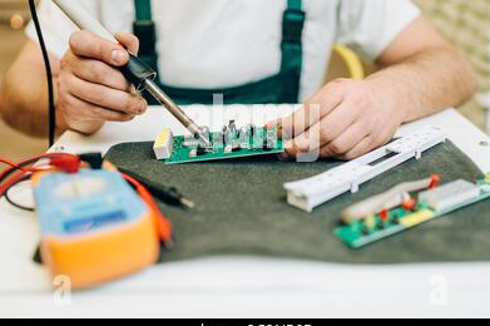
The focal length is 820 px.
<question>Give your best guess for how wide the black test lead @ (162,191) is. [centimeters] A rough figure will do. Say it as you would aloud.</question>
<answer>one centimetre</answer>
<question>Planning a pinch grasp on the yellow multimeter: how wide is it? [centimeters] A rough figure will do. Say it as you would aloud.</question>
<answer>eight centimetres</answer>
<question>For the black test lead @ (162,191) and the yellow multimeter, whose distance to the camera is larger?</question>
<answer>the black test lead</answer>
